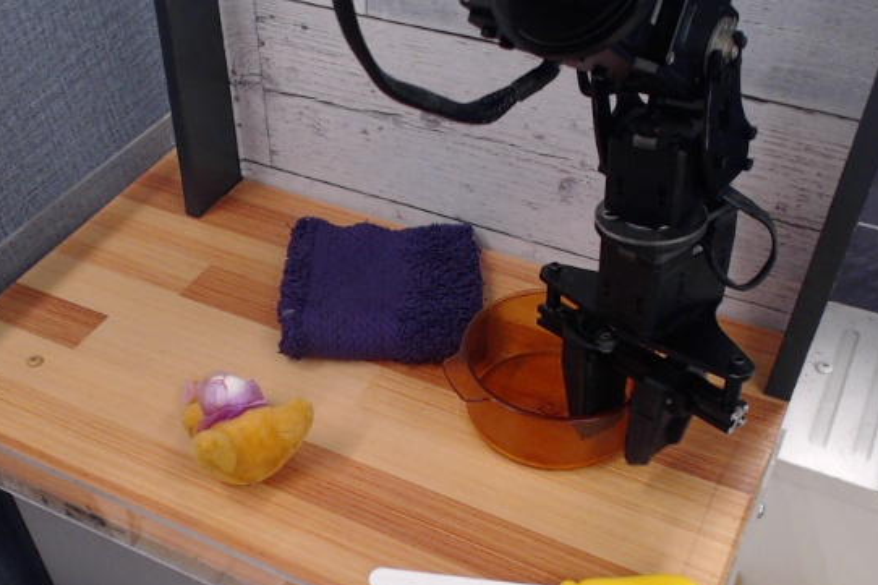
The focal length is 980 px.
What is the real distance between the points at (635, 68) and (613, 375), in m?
0.166
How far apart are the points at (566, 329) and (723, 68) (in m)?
0.130
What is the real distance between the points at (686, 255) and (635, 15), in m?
0.131
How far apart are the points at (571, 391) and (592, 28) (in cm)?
19.7
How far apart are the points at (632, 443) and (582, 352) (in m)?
0.043
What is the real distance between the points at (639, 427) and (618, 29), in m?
0.185
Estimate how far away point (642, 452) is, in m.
0.405
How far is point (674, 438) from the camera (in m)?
0.418
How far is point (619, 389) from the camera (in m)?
0.435
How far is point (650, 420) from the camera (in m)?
0.390
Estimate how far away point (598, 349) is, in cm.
40.9
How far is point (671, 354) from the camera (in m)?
0.372
